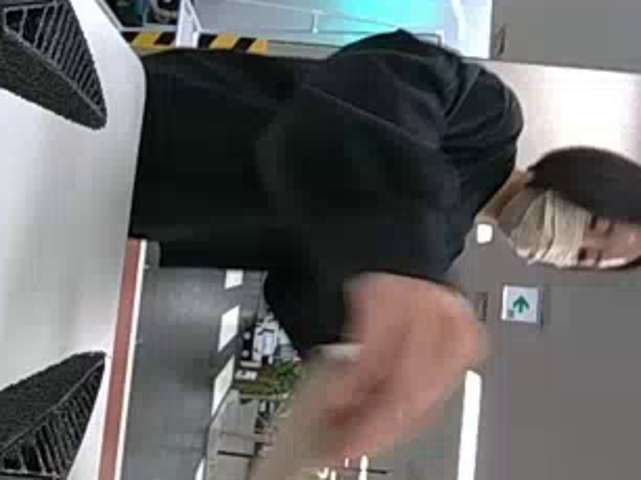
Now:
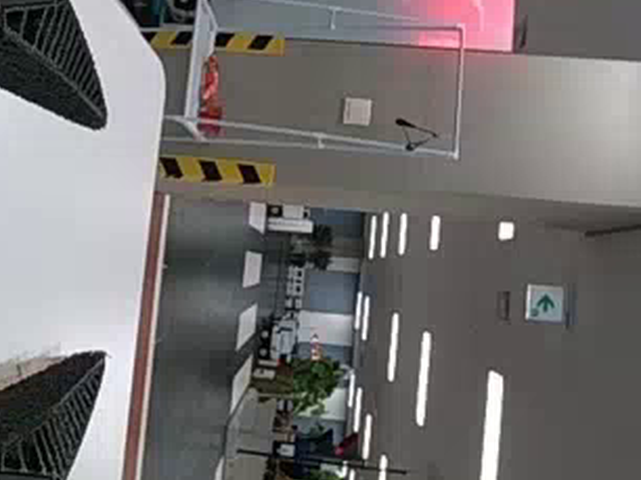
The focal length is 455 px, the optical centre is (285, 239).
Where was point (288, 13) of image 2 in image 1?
[271, 16]
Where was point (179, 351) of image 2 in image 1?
[160, 352]
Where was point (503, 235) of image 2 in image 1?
[482, 238]
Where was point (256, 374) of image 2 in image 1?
[238, 375]
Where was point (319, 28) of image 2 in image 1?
[301, 31]
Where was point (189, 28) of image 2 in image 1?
[172, 28]
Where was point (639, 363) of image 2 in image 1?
[609, 362]
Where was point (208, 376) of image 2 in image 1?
[191, 376]
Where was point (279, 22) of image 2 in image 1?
[263, 24]
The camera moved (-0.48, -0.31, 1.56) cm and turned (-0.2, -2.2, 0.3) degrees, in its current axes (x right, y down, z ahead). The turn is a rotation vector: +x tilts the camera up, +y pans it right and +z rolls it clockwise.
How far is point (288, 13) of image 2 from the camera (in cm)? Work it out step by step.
Match in image 1: (271, 16)
Lens distortion: small
Without the rotation = (271, 16) rotated by (0.2, 2.2, -0.3) degrees = (287, 14)
Parallax in x = 287 - 288 = -1 px, too small to triangulate
Estimated depth ≈ 216.9 cm
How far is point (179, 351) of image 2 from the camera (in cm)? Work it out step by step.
Match in image 1: (160, 352)
Lens distortion: small
Without the rotation = (160, 352) rotated by (0.2, 2.2, -0.3) degrees = (179, 350)
Parallax in y = 350 - 351 = -1 px, too small to triangulate
Estimated depth ≈ 367.5 cm
